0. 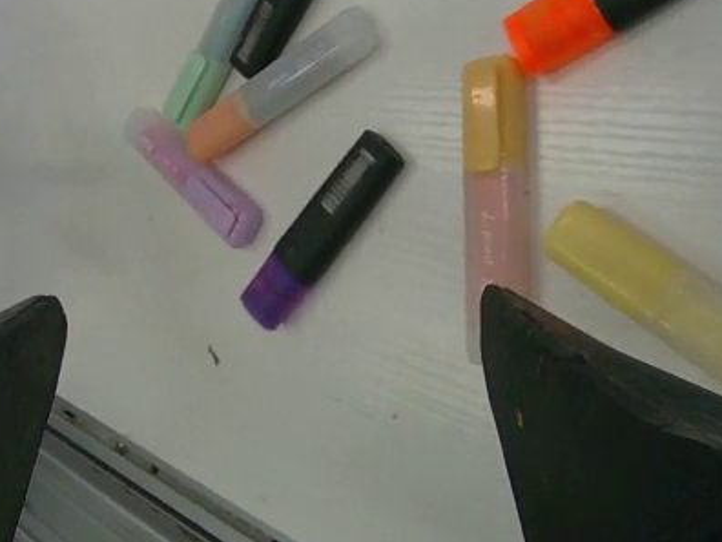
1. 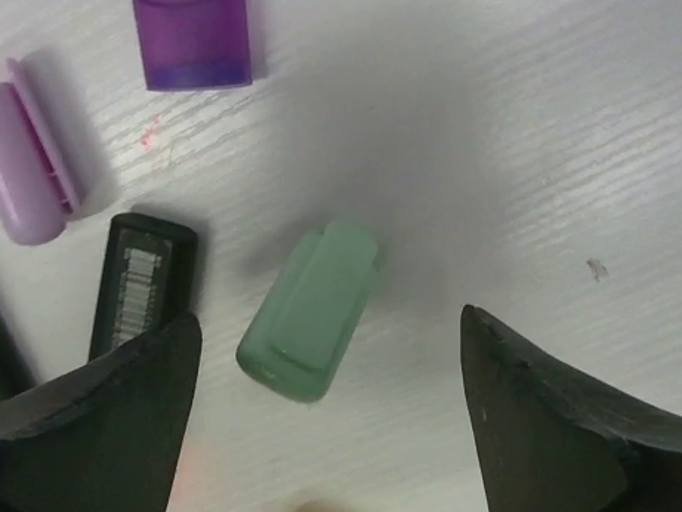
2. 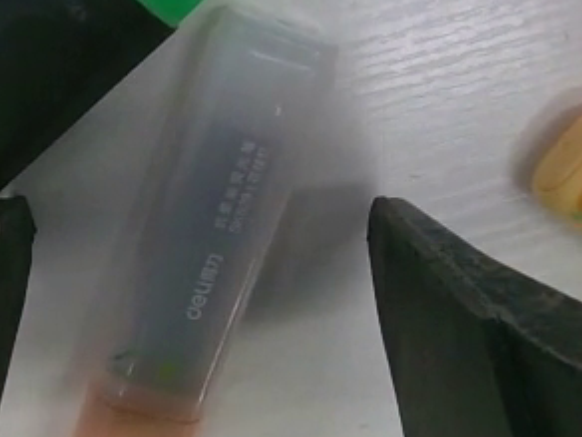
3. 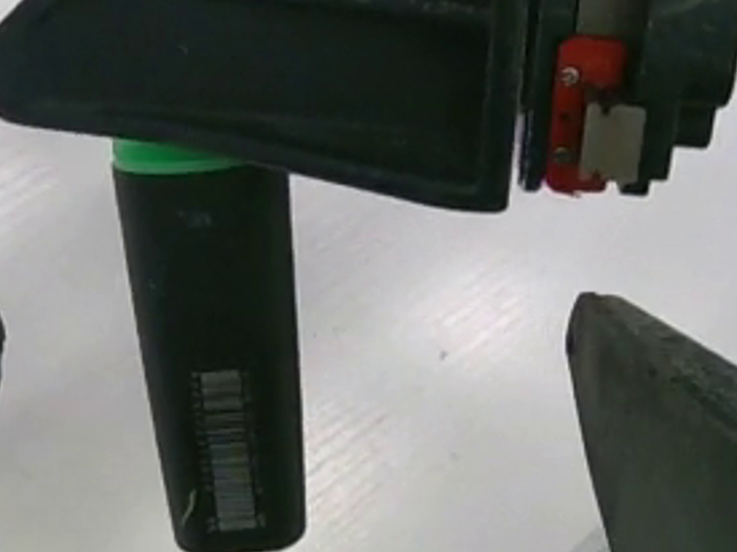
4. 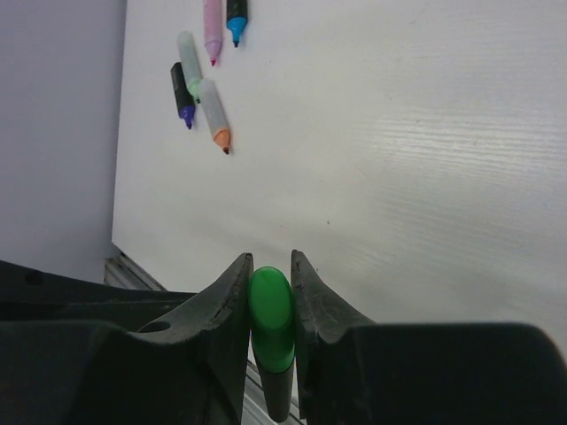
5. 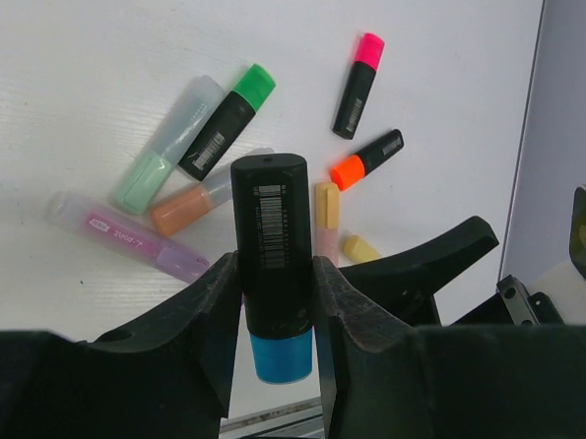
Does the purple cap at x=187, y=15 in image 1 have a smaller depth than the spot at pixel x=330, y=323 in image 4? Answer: no
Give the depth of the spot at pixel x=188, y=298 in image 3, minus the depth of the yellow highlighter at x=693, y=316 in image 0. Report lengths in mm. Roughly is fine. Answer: -71 mm
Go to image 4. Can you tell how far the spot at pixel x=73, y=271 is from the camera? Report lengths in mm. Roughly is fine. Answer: about 662 mm
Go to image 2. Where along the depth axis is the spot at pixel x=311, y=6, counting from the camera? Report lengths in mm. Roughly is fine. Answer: about 136 mm
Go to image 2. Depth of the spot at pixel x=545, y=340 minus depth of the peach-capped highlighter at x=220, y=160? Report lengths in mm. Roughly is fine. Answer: about -57 mm
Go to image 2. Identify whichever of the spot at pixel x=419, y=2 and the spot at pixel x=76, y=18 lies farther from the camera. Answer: the spot at pixel x=419, y=2
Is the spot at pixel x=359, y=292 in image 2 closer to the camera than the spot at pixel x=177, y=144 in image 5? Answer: yes
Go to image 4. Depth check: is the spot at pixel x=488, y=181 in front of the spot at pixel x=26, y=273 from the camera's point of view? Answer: no
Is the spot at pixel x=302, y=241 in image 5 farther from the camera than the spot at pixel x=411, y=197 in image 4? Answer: no
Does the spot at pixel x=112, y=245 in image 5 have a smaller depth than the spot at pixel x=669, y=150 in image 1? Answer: no
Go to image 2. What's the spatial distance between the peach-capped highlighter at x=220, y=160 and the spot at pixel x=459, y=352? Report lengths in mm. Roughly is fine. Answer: about 58 mm
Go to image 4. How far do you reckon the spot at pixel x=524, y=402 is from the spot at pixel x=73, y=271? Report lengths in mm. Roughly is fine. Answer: about 768 mm
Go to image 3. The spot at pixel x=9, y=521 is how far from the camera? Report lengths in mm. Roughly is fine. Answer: about 282 mm
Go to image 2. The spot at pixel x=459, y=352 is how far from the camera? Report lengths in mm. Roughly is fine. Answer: about 102 mm
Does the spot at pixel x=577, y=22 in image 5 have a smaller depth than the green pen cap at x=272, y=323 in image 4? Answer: no
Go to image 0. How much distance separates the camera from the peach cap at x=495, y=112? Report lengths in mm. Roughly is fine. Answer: about 269 mm
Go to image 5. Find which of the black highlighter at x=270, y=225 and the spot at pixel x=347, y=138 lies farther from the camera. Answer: the spot at pixel x=347, y=138
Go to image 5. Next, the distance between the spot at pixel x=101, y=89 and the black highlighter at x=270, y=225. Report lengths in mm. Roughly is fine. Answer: about 202 mm
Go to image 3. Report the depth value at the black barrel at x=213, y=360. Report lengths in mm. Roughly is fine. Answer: about 170 mm
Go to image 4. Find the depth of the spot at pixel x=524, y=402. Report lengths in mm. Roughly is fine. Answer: about 29 mm
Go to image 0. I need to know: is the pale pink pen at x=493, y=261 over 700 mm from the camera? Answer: no
